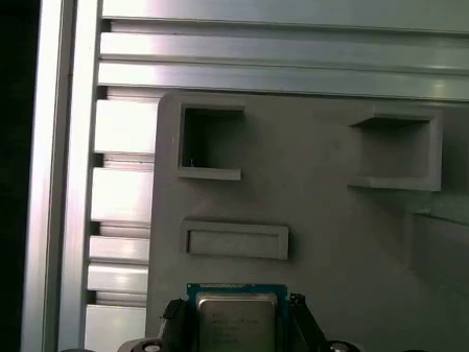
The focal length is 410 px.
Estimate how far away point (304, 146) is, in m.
0.231
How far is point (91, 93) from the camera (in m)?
0.242
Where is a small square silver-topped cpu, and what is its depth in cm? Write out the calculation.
Position in the image: (235, 322)
Edge pixels: (198, 336), (276, 336)
Apparent size = 276 - 198 = 78 px
True size ≈ 2.7 cm
Distance = focal length * true size / apparent size = 410 * 2.7 / 78 = 14.2 cm
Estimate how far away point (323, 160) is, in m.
0.230
